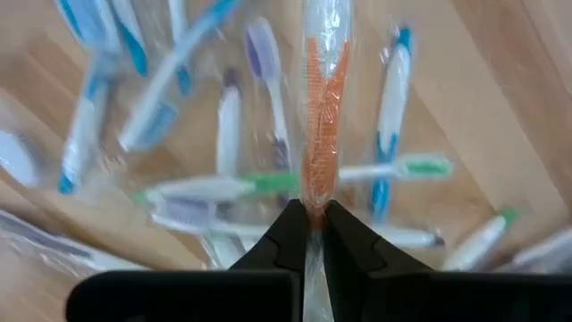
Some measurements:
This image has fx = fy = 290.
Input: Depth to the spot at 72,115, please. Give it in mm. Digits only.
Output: 160
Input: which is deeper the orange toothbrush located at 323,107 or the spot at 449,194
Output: spot at 449,194
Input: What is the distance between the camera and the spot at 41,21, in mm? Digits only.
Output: 146
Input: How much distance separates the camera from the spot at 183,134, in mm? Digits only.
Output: 168
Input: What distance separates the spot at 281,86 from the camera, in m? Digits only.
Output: 0.165
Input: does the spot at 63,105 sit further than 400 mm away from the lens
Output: No.
